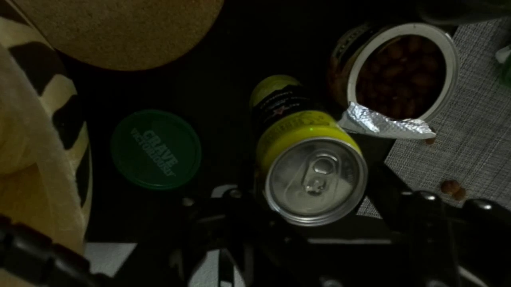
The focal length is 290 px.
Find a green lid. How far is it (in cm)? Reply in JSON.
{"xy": [156, 149], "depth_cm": 29.0}
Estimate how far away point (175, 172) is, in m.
0.30
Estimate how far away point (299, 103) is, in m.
0.18
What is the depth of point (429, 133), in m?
0.23
